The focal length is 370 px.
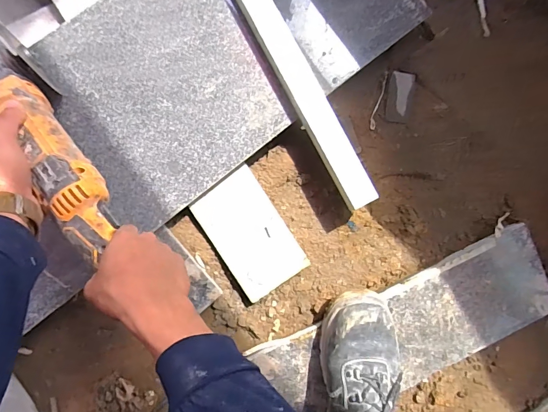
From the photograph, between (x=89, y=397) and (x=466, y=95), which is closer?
(x=89, y=397)

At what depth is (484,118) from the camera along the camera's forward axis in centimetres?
59.6

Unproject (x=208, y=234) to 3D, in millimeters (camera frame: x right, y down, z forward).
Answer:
(-93, 41, 526)

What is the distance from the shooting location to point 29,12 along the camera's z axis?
53.6cm

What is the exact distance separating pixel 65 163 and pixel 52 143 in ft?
0.089

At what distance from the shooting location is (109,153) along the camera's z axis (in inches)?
19.38

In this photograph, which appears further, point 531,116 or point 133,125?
point 531,116

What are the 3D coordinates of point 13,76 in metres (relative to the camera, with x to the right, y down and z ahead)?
(-0.293, -0.146, 0.413)

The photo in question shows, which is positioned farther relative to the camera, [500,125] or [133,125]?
[500,125]

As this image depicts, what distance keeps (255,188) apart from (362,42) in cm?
26.2

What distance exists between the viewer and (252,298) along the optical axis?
53.0 centimetres

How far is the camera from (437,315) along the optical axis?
1.843 ft

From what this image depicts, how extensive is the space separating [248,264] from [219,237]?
0.185ft

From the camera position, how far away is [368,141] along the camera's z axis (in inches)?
22.76

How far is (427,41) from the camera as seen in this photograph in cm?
57.5

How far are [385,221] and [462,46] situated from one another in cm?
30.9

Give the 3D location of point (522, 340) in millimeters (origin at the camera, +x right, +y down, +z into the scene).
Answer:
(404, 219, 597)

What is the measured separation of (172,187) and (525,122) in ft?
1.867

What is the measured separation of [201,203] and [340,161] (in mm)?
206

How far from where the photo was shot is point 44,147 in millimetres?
390

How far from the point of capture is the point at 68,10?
0.510 m
